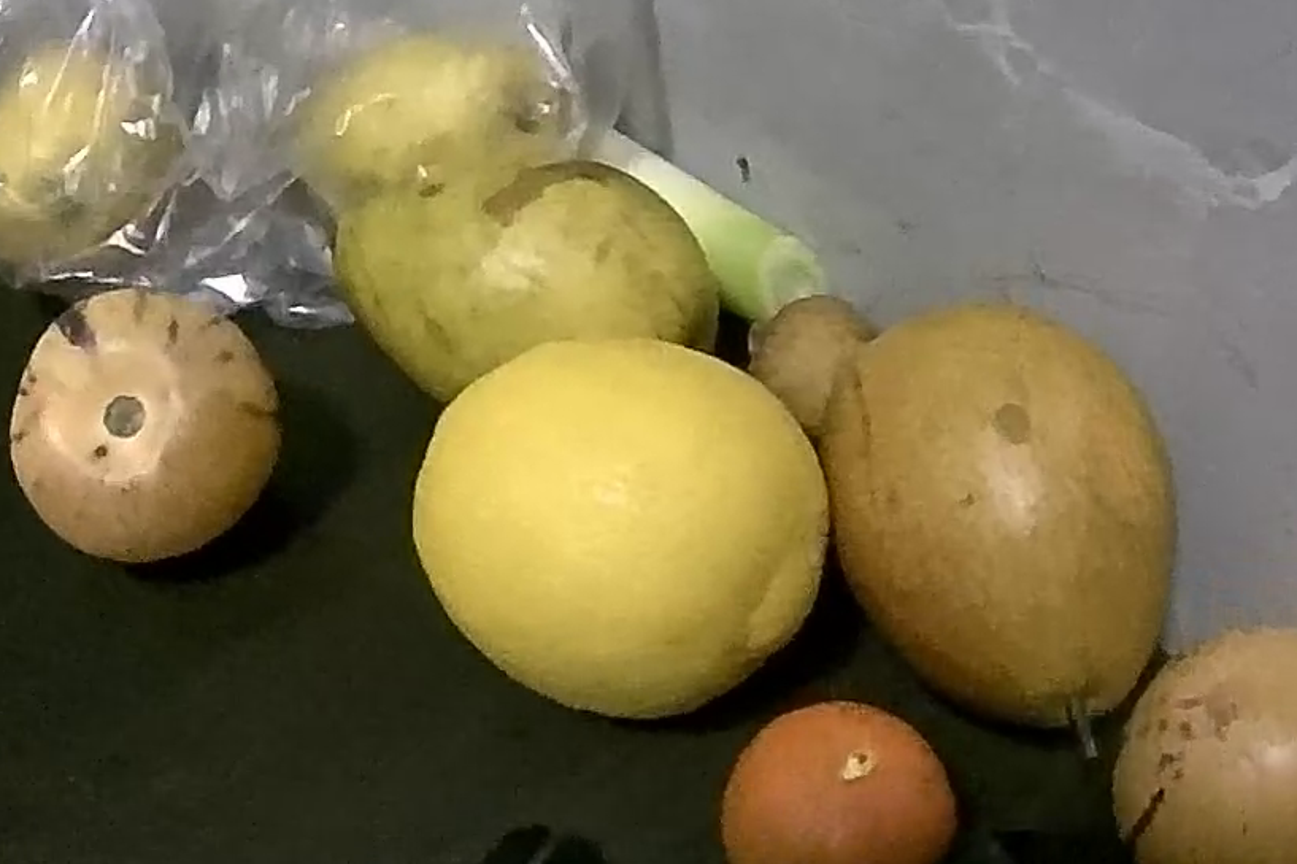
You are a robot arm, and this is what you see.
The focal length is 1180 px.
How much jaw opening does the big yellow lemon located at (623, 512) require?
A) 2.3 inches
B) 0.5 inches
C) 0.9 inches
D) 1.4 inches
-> A) 2.3 inches
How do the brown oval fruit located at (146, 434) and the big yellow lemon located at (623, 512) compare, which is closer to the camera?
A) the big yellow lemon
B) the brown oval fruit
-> A) the big yellow lemon
